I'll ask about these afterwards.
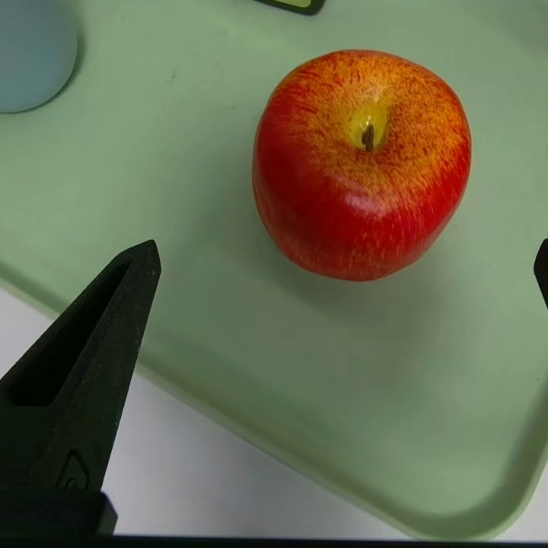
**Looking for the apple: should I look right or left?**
Right.

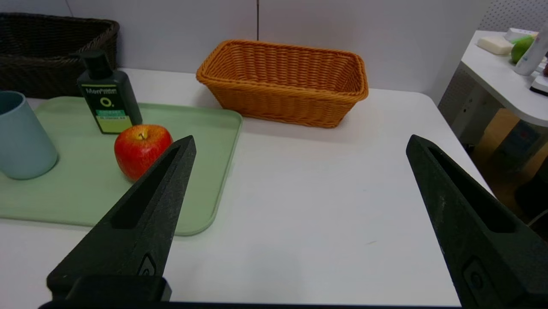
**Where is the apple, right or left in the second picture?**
Left.

